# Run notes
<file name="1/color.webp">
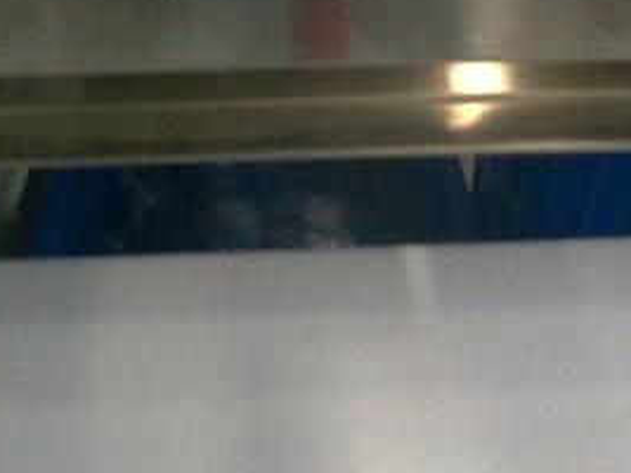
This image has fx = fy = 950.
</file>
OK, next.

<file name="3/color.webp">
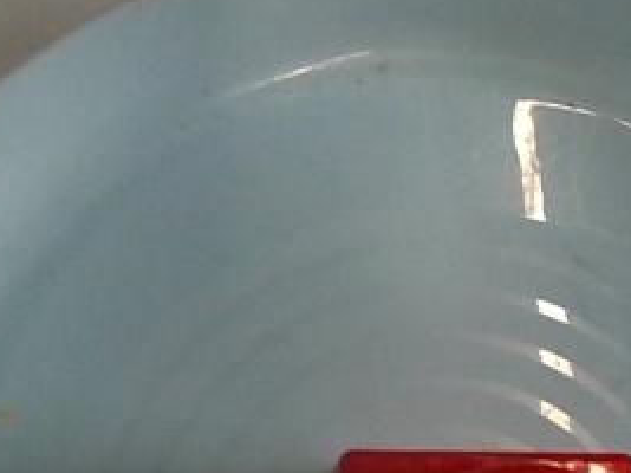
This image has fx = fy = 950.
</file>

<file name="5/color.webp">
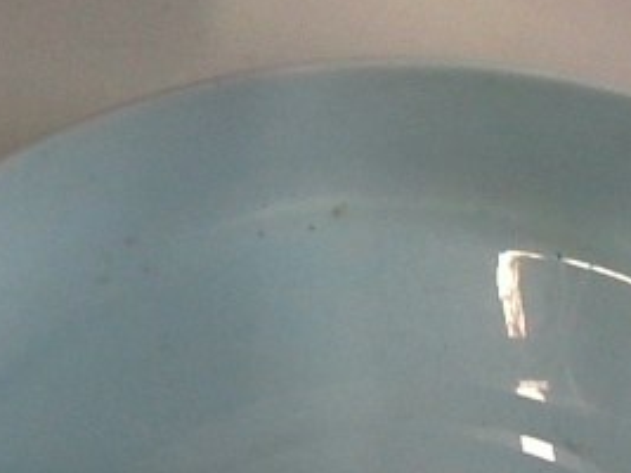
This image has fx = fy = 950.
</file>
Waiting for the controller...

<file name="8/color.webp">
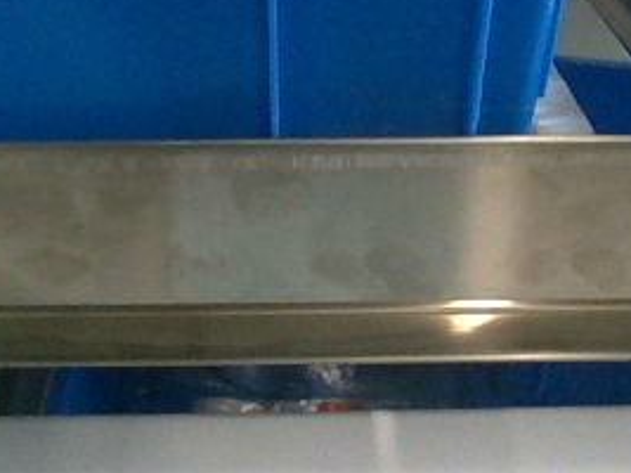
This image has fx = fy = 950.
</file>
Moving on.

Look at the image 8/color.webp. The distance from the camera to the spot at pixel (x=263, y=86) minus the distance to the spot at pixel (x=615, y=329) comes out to -2in.
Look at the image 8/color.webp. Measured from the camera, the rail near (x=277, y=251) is 13in away.
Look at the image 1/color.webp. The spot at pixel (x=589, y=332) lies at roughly 14in from the camera.
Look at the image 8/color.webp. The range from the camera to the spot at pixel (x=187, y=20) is 12in.
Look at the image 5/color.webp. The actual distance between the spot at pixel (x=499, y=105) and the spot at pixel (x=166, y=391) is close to 2in.
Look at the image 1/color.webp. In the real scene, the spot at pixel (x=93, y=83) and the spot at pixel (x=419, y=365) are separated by 6in, point to point.
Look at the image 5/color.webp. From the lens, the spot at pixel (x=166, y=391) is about 5in away.
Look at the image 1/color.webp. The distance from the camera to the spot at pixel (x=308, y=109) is 11in.
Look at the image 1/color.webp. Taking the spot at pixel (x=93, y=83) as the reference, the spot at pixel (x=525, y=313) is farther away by 3in.
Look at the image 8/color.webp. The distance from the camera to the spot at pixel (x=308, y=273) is 13in.
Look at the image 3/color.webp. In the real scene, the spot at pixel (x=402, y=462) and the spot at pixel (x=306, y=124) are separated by 3in, point to point.
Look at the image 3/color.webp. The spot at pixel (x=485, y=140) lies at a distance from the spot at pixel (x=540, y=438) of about 2in.
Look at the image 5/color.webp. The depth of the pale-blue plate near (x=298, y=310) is 5in.
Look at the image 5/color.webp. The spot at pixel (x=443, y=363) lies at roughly 5in from the camera.
